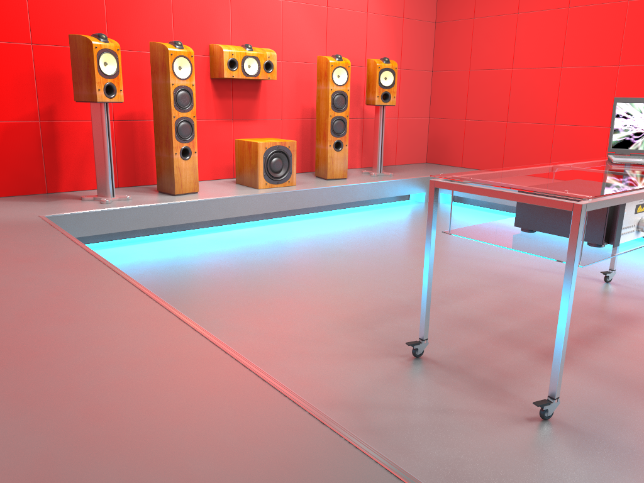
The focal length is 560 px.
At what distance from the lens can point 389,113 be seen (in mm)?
5845

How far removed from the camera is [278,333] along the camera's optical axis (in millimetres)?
2300

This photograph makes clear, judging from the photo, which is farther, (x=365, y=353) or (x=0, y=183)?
(x=0, y=183)

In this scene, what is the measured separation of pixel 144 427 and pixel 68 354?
18.2 inches

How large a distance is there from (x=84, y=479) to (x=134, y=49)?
3.71m

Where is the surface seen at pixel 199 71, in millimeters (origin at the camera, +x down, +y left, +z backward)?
(-1357, 981, -4449)

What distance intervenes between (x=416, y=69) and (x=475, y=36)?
68 cm

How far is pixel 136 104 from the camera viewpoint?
13.8 feet

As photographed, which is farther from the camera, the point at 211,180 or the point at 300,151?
the point at 300,151

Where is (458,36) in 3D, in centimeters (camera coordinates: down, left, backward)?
(-213, -142, -578)

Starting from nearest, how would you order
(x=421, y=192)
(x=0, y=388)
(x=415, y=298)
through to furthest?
(x=0, y=388) < (x=415, y=298) < (x=421, y=192)

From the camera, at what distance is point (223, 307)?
2.57m

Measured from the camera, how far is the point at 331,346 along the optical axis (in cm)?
219

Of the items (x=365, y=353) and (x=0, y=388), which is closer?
(x=0, y=388)

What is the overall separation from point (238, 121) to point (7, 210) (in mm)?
2026

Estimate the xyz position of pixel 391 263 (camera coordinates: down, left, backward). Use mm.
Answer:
(132, -412, -3308)

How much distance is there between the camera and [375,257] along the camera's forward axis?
11.3 feet

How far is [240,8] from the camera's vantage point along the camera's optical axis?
4.56 m

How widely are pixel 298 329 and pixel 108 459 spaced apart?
1.29 meters

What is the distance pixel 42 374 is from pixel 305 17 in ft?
14.0

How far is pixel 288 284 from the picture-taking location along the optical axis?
290 cm

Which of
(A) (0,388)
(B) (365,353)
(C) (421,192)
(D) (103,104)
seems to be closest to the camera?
(A) (0,388)

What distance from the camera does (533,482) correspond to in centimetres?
143
